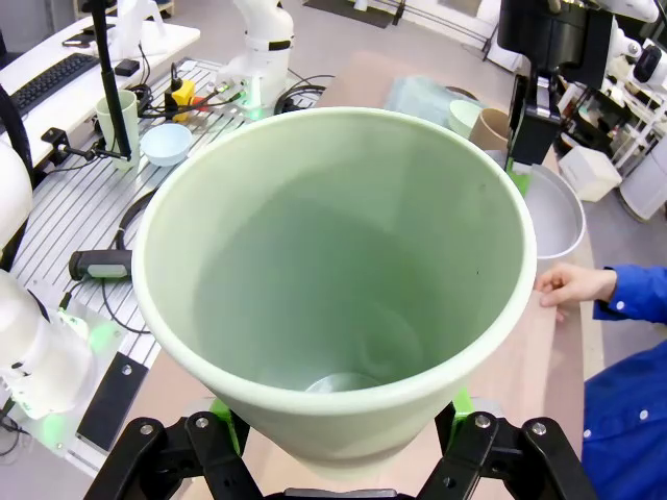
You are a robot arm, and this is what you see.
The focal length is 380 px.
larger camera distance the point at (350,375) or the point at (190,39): the point at (190,39)
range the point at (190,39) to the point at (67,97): 439 mm
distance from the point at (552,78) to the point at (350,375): 240 mm
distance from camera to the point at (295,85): 948 mm
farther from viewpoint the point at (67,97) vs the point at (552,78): the point at (67,97)
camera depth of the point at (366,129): 111 mm
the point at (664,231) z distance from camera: 2589 mm
